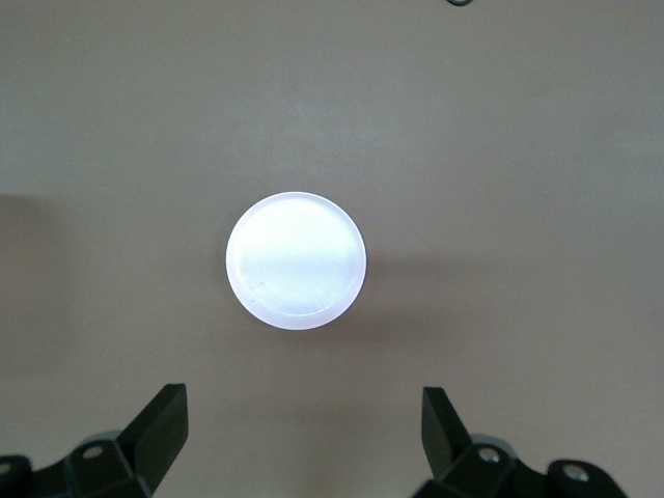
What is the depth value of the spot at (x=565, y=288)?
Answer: 55 centimetres.
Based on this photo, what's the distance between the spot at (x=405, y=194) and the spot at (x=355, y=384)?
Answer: 28 centimetres.
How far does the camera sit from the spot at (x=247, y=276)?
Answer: 54 centimetres.
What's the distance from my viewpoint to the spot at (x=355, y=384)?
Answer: 57 centimetres.
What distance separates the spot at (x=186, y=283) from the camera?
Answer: 55 centimetres.
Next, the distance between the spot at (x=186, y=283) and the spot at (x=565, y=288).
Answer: 53 centimetres.
